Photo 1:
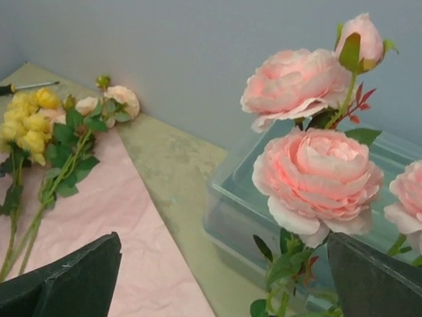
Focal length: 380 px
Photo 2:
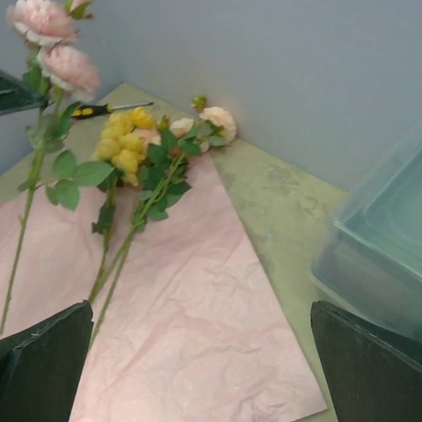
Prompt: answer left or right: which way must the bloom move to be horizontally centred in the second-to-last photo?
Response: left

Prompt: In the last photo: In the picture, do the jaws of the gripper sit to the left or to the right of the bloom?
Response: right

